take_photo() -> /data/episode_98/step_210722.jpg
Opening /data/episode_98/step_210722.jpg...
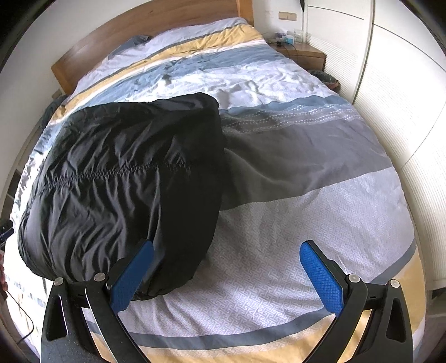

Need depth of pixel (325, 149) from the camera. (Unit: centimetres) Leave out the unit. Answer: 27.9
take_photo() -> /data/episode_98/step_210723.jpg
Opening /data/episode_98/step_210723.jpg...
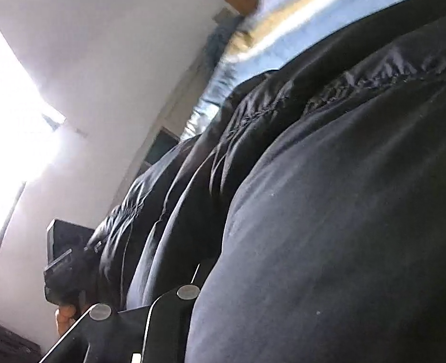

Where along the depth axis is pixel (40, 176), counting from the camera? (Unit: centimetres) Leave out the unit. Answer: 153.3
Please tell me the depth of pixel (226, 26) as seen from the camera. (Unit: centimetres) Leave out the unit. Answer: 165.5
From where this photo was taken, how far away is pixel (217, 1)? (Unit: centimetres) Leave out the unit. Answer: 166.2
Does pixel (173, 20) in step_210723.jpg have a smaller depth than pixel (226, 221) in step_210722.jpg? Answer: No.
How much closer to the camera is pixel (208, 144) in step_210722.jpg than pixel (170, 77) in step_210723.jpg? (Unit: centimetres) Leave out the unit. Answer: 164.1
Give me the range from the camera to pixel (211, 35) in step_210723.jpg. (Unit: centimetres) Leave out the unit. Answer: 176.0
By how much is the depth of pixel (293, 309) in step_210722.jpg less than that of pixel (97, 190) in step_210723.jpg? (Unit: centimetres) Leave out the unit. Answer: 153.4
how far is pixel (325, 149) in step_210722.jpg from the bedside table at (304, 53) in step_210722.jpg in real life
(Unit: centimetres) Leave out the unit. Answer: 114.5
